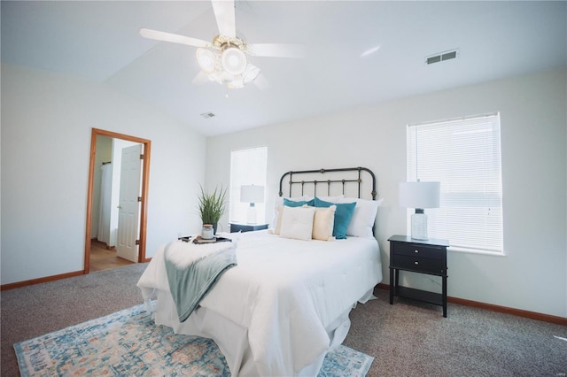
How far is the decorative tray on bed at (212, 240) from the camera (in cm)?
230.5
